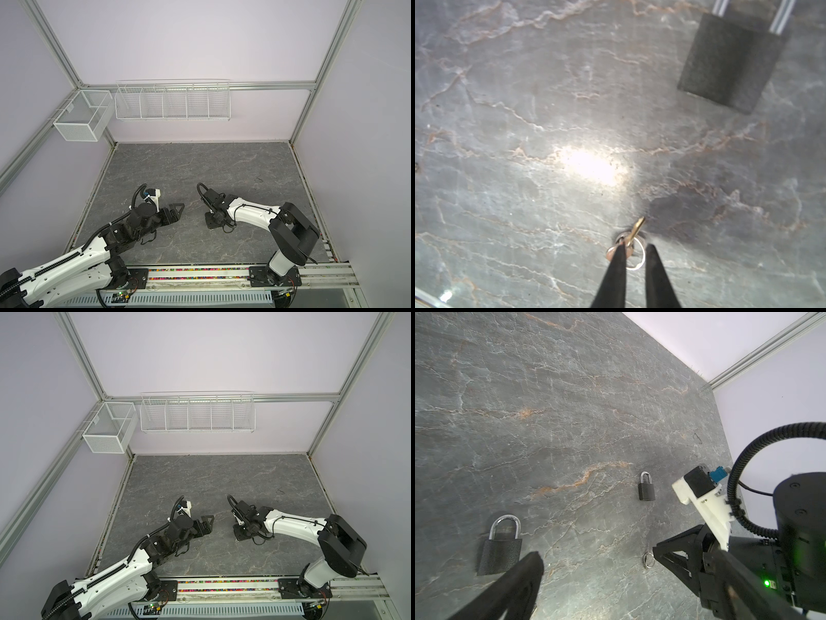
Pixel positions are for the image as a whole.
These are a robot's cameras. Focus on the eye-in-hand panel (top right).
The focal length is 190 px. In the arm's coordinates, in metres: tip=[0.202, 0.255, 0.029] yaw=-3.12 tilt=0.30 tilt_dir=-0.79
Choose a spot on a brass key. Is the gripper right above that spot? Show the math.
Brass key: pixel (630, 237)
Going straight down, the gripper lands at: (639, 232)
Error right in the picture: about -0.005 m
Error up in the picture: about -0.004 m
Picture right, in the arm's axes = (cos(yaw), sin(yaw)) = (cos(-3.12), sin(-3.12)) = (-1.000, -0.022)
Picture up, in the arm's axes = (-sin(yaw), cos(yaw)) = (0.022, -1.000)
Move = error right * picture right + error up * picture up = -0.005 * (-1.000, -0.022) + (-0.004) * (0.022, -1.000) = (0.005, 0.004) m
Goal = tip + move = (0.202, 0.255) + (0.005, 0.004) = (0.207, 0.259) m
Length of the move = sqrt(0.005^2 + 0.004^2) = 0.006 m
Lined up (within 0.02 m)? 0.006 < 0.02, so yes
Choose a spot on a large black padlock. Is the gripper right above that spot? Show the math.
Large black padlock: pixel (733, 61)
Going straight down, the gripper lands at: (639, 232)
Error right in the picture: about 0.038 m
Error up in the picture: about 0.084 m
Picture right, in the arm's axes = (cos(yaw), sin(yaw)) = (cos(-3.12), sin(-3.12)) = (-1.000, -0.022)
Picture up, in the arm's axes = (-sin(yaw), cos(yaw)) = (0.022, -1.000)
Move = error right * picture right + error up * picture up = 0.038 * (-1.000, -0.022) + 0.084 * (0.022, -1.000) = (-0.036, -0.085) m
Goal = tip + move = (0.202, 0.255) + (-0.036, -0.085) = (0.166, 0.170) m
Length of the move = sqrt((-0.036)^2 + (-0.085)^2) = 0.092 m
Lined up (within 0.02 m)? 0.092 >= 0.02, so no
